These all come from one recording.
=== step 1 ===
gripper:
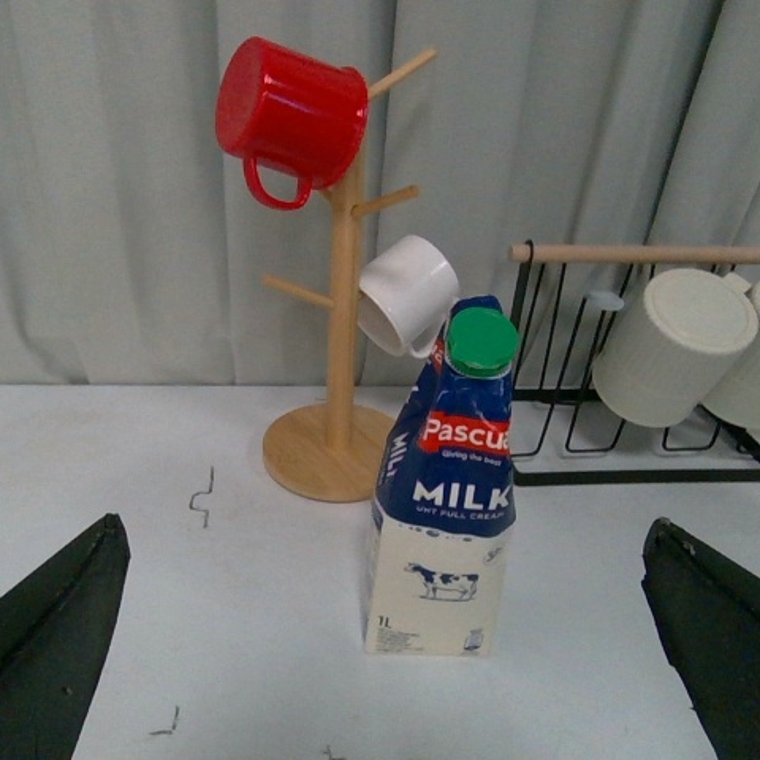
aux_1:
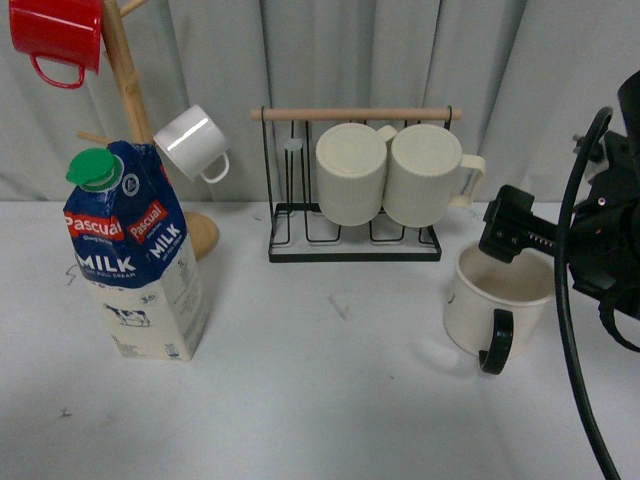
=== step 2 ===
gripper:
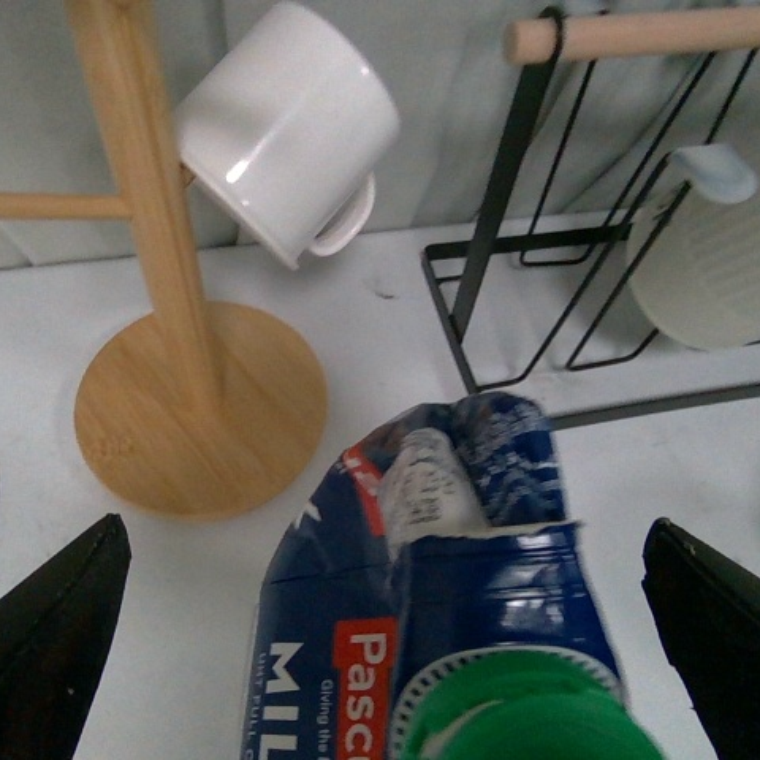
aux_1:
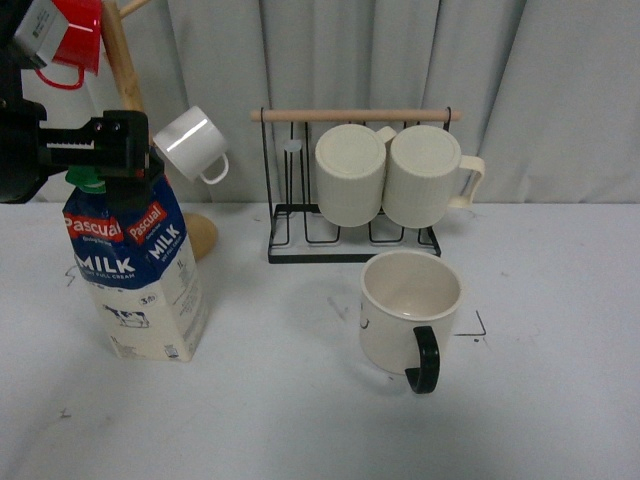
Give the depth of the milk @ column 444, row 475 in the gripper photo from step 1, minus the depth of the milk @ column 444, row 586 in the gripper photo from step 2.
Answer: 8.5 in
